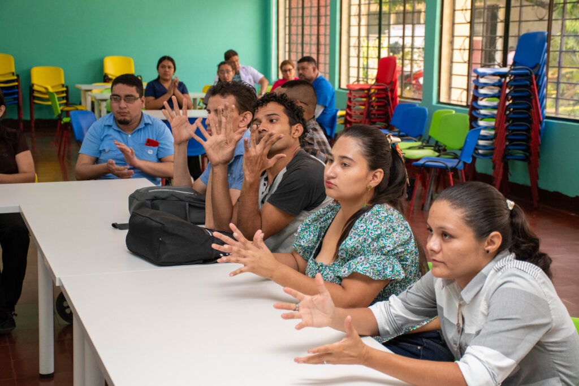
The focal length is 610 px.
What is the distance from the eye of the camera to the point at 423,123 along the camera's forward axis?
6.42 meters

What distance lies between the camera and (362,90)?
8.19 m

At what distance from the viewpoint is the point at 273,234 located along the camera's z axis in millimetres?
2414

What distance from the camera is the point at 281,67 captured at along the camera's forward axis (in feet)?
28.5

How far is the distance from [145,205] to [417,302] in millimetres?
1296

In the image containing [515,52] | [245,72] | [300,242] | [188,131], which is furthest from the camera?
[245,72]

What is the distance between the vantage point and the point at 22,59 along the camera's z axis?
37.0ft

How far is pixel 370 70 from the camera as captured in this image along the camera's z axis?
945 cm

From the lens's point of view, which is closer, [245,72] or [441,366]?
[441,366]

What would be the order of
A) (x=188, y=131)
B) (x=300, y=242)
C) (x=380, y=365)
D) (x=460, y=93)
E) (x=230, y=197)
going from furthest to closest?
(x=460, y=93) → (x=188, y=131) → (x=230, y=197) → (x=300, y=242) → (x=380, y=365)

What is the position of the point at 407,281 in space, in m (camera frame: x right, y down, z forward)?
(0.35, 0.26, 1.80)

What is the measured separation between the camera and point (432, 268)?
4.60ft

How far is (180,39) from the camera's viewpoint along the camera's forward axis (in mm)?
12492

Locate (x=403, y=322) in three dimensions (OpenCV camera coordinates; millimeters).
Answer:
(301, 344, 1607)

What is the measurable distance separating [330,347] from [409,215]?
170 inches

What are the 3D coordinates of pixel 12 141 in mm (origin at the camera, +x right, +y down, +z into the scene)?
(-1559, -292, 3420)

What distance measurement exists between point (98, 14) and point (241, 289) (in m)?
11.2

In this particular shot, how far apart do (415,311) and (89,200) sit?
78.7 inches

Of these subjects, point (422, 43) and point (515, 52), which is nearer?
point (515, 52)

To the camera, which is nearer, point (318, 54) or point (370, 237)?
point (370, 237)

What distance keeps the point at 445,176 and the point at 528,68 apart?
1.30 metres

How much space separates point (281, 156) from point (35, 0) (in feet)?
35.1

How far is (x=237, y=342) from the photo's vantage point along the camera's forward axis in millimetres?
1438
